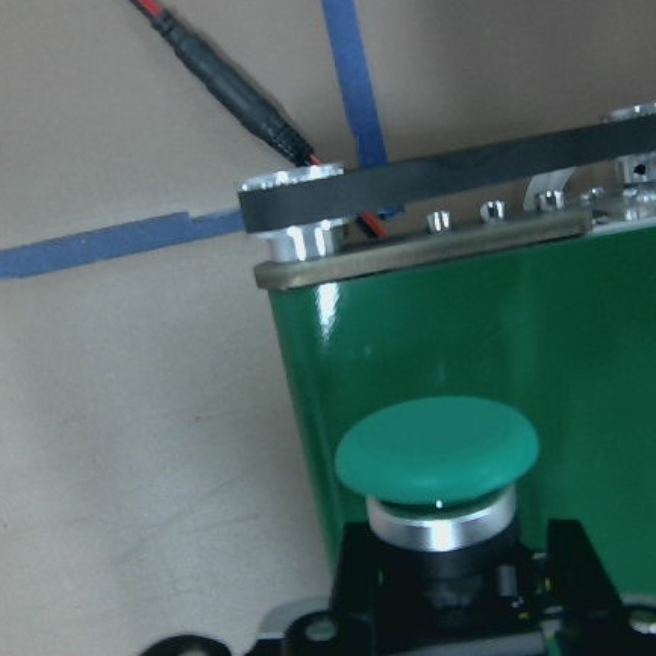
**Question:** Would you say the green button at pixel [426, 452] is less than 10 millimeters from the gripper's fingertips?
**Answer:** No

